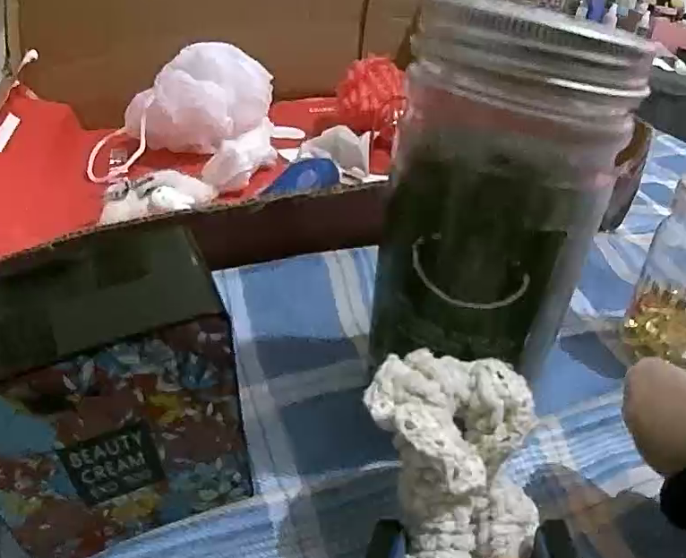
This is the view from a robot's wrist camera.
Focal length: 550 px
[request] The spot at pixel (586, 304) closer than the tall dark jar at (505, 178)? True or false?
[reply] false
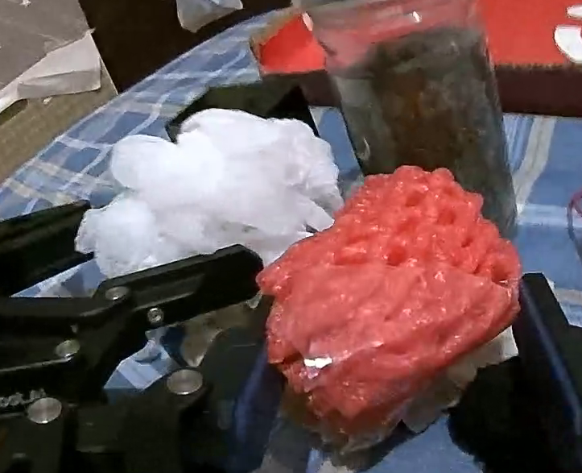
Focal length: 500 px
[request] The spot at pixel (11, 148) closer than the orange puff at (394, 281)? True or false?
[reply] false
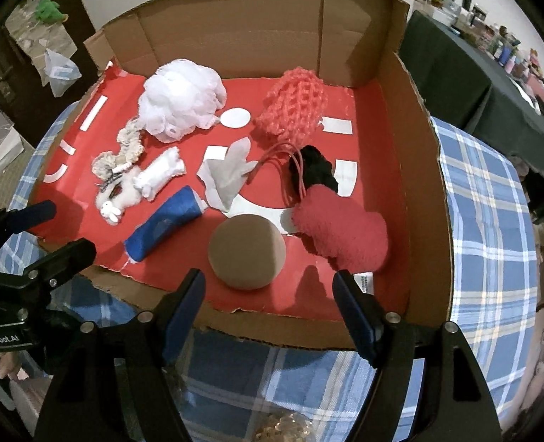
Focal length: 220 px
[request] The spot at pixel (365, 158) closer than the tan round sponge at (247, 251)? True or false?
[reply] false
